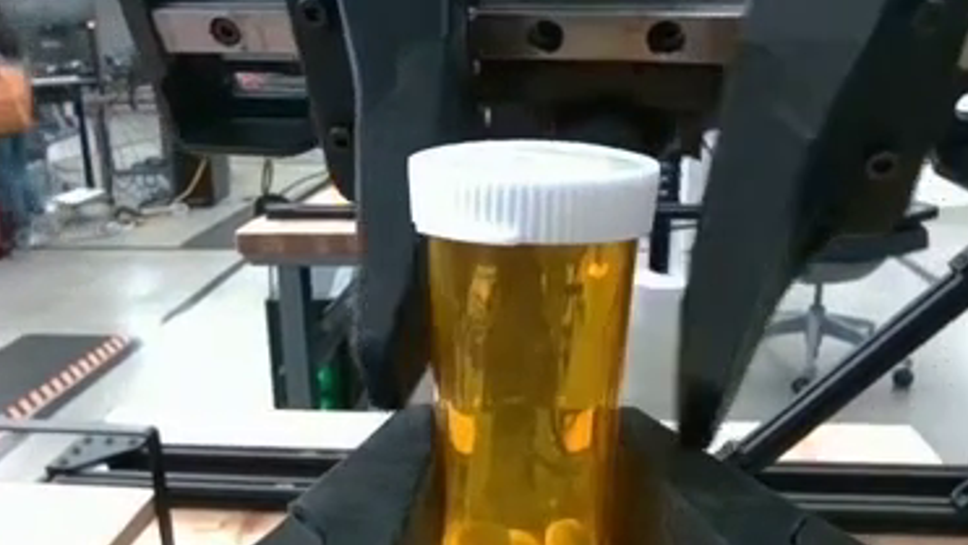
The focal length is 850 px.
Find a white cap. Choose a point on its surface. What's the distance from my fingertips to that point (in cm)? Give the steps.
Where the fingertips would meet: at (535, 449), depth ≈ 11.0 cm
White cap: at (499, 191), depth ≈ 8.2 cm
Ahead = object depth - fingertip depth = 8.2 - 11.0 = -2.8 cm
Right of the fingertips ≈ -0.6 cm
Down from the fingertips ≈ -3.0 cm
Total distance = sqrt(ahead^2 + right^2 + down^2) = sqrt((-2.8)^2 + (-0.6)^2 + (-3.0)^2) = 4.1 cm
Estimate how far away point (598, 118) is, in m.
0.156
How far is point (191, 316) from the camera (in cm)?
352.8
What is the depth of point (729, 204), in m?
0.107
